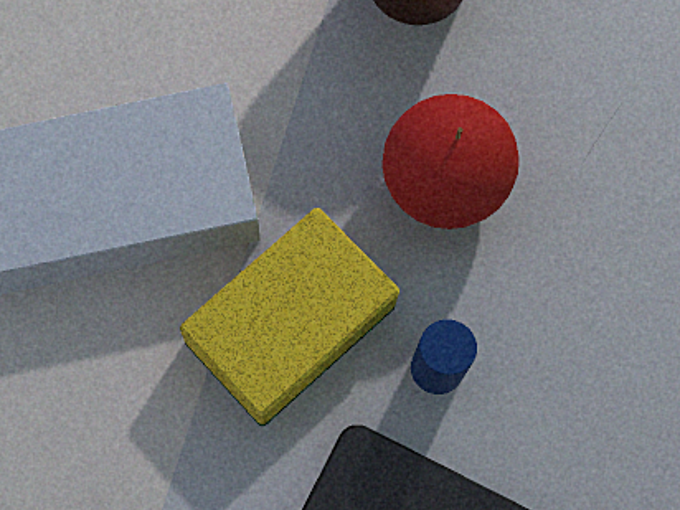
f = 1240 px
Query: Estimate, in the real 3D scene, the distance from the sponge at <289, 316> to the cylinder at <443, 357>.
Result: ~0.082 meters
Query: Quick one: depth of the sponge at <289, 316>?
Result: Roughly 0.647 meters.
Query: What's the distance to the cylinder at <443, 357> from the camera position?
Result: It's roughly 0.626 meters from the lens.
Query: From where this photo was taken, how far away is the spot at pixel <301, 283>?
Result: Around 0.652 meters.
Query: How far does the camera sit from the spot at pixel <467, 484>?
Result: Its depth is about 0.650 meters.
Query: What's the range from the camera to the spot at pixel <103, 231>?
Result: Around 0.654 meters.
